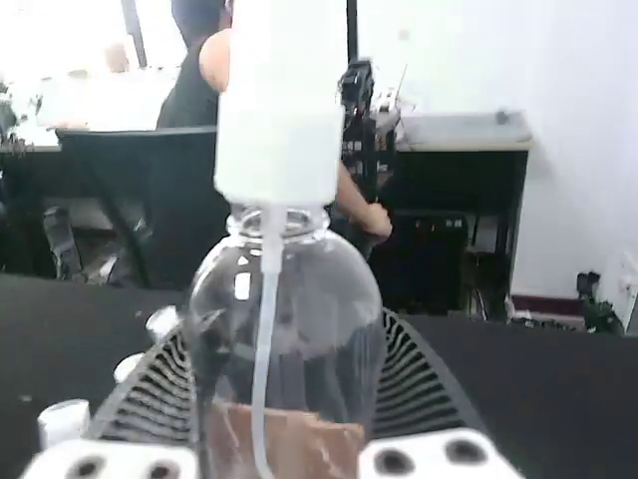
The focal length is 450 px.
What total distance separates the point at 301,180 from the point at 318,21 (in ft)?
0.10

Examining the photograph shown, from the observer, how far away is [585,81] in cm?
165.5

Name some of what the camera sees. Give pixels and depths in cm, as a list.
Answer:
- bottle (290,340): 9.5 cm

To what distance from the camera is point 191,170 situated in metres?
0.73

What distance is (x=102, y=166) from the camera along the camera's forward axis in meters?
0.75

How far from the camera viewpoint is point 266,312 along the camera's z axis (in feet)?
0.31

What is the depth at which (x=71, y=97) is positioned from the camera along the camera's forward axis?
2303 millimetres

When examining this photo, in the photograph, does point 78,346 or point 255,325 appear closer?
point 255,325

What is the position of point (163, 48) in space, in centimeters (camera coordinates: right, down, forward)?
(-78.6, -98.6, 239.5)

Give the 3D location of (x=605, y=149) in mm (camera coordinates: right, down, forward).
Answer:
(1074, -315, 1662)

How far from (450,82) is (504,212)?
628 mm

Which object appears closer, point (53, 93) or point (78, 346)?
point (78, 346)

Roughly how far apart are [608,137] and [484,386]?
1638 millimetres

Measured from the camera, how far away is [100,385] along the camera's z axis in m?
0.41

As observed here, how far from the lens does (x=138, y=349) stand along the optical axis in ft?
1.48

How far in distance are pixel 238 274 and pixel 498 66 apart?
212.5 centimetres

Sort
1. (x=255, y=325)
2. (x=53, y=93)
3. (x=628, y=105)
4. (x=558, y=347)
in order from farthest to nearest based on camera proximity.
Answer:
(x=53, y=93), (x=628, y=105), (x=558, y=347), (x=255, y=325)

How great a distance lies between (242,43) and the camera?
8.6cm
